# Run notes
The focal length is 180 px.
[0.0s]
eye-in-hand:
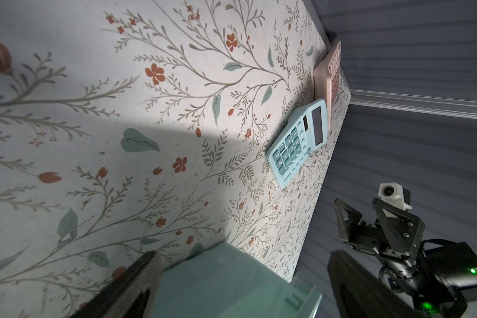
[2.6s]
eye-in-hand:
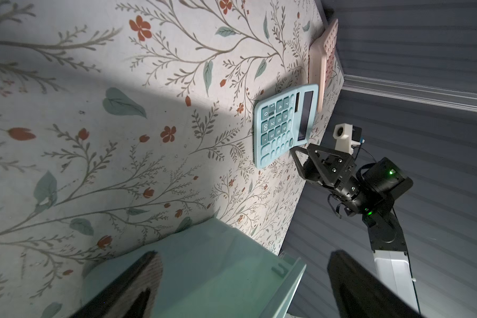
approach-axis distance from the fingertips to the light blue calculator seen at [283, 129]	25.0 cm
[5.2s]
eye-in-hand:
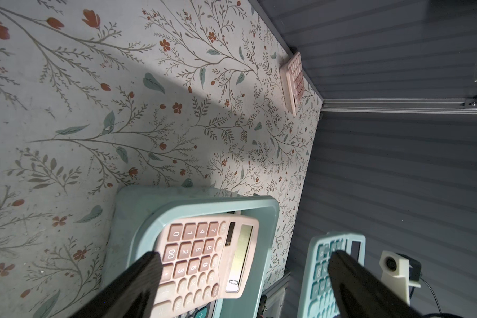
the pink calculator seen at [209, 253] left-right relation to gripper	left
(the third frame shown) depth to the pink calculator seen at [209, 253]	22.6 cm
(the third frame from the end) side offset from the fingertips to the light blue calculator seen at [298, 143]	10.6 cm right
